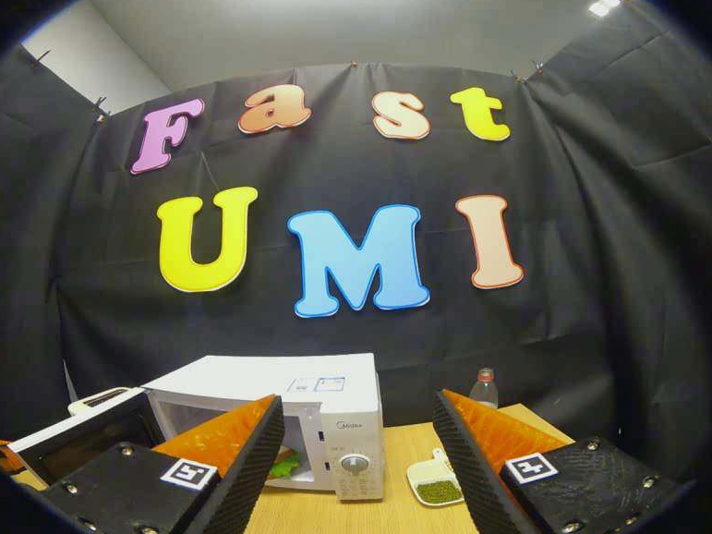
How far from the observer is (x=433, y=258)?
2.564 feet

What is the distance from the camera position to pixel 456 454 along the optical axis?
0.097 m

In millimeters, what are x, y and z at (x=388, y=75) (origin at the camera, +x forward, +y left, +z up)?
(857, -117, 785)

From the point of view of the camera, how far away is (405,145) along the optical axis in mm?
817

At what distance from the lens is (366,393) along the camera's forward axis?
0.411 metres

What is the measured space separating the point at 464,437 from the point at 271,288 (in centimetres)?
71.1

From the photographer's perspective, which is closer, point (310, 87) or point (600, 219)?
point (600, 219)

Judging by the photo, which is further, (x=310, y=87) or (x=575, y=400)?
(x=310, y=87)

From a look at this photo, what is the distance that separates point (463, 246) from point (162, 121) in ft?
3.730

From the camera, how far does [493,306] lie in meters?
0.762

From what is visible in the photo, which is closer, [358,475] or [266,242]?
[358,475]

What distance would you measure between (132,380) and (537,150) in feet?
5.287

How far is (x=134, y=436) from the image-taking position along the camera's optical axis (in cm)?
31.5

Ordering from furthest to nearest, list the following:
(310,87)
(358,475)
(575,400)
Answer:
(310,87)
(575,400)
(358,475)

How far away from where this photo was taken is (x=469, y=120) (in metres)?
0.836

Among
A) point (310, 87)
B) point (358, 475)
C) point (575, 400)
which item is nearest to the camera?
point (358, 475)

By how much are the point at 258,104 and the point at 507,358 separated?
3.899 feet

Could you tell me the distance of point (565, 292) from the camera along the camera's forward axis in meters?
0.729

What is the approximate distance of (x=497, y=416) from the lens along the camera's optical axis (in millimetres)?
107

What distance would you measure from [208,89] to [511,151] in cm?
111.0

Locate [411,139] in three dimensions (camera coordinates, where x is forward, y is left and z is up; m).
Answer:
(0.821, -0.170, 0.441)

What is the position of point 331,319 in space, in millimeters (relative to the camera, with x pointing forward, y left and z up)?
(753, 64, -153)

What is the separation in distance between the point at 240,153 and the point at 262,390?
741 millimetres
